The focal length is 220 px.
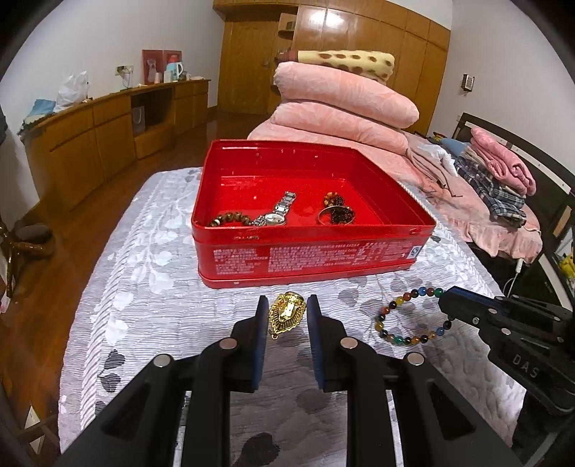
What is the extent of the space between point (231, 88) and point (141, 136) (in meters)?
2.504

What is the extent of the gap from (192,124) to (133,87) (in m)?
0.878

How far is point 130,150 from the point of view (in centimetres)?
127.2

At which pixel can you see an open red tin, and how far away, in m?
[306,252], 0.180 m

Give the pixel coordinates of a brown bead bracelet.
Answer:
(230, 219)

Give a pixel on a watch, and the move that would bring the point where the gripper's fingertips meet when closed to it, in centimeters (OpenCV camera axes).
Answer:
(279, 212), offset (-1.1, -7.6, 14.9)

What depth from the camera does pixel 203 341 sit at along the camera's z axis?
0.490ft

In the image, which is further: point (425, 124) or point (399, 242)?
point (425, 124)

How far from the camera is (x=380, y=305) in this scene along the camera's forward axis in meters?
0.200

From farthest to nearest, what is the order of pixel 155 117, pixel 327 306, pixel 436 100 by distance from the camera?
pixel 436 100, pixel 155 117, pixel 327 306

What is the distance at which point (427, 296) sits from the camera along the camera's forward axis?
0.699 feet

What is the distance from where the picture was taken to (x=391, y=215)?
0.289 metres

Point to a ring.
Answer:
(336, 216)

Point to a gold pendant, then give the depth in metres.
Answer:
[286, 313], 0.125 metres

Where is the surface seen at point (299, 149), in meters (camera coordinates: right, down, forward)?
(0.020, -0.158, 0.345)

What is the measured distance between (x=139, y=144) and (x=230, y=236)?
1.822 m

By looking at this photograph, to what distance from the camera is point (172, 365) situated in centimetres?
6.3

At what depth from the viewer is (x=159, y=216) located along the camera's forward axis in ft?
0.823

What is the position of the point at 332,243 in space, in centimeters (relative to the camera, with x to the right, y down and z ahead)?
(3.7, -0.1, 18.0)

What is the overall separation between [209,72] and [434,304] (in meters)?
3.946

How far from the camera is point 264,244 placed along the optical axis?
0.165 metres

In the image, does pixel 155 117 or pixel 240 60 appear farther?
pixel 240 60

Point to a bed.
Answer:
[144, 287]
